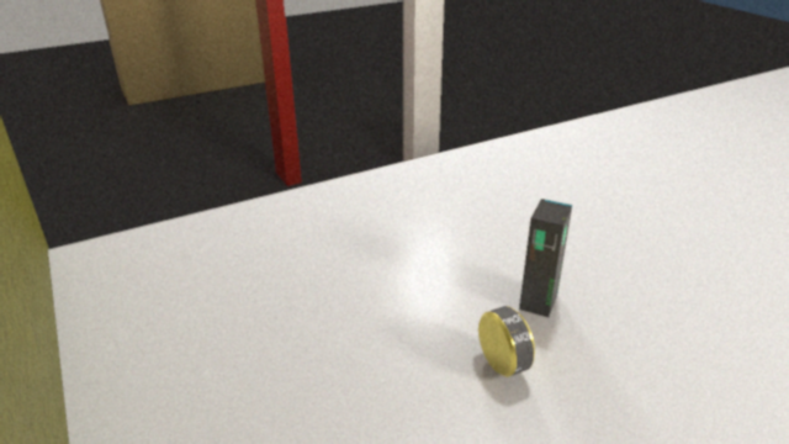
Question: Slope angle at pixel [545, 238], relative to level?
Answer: 90°

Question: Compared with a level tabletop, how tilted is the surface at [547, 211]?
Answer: 0°

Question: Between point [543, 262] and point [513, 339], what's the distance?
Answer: 5.7 inches

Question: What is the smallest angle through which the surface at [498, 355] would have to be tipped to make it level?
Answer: 90°

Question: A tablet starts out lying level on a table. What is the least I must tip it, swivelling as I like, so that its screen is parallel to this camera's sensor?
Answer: 58°

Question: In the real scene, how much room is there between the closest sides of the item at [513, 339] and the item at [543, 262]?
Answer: 3.1 inches

